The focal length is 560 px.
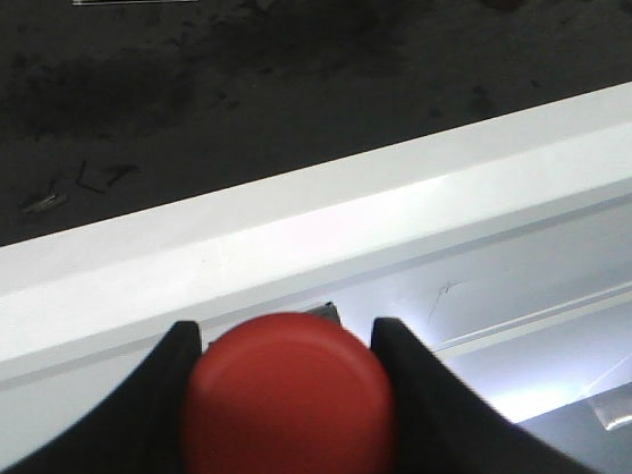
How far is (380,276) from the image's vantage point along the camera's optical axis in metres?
0.327

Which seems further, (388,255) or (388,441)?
(388,255)

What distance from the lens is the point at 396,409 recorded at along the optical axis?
0.099 m

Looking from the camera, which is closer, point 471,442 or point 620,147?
point 471,442

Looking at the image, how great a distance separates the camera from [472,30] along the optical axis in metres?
0.406

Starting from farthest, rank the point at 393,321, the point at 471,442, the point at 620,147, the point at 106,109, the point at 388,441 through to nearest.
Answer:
the point at 106,109, the point at 620,147, the point at 393,321, the point at 388,441, the point at 471,442

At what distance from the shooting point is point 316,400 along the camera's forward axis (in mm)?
95

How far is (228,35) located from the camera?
40.2 cm

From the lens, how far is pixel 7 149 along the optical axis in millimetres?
341

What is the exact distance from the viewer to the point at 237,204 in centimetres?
29.0

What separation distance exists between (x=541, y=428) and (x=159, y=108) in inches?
37.14

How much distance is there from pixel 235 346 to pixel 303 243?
0.622ft

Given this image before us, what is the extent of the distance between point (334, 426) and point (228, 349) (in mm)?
22

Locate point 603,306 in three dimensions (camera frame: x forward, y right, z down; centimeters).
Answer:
(54.4, 26.7, 6.5)

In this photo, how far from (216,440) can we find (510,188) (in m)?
0.256

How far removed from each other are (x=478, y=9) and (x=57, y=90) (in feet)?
1.008

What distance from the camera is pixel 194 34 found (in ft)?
1.321

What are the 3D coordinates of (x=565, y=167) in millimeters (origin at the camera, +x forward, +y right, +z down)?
(317, 137, -39)

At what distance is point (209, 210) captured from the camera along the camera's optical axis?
28.7 cm

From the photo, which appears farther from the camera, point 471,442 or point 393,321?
point 393,321

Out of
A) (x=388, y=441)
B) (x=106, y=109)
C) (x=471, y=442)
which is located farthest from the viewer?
(x=106, y=109)

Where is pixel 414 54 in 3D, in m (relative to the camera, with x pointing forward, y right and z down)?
(0.391, 0.069, -0.127)
